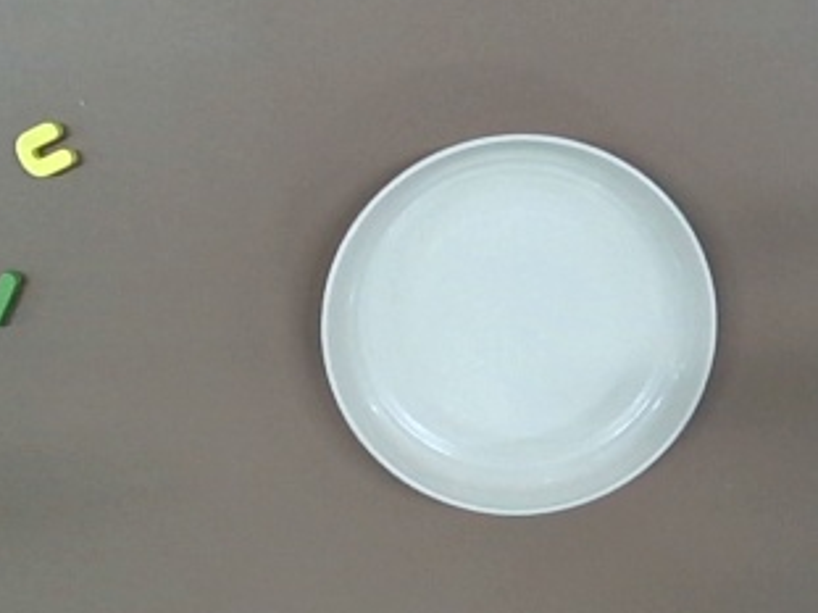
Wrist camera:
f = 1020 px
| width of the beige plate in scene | 0.198 m |
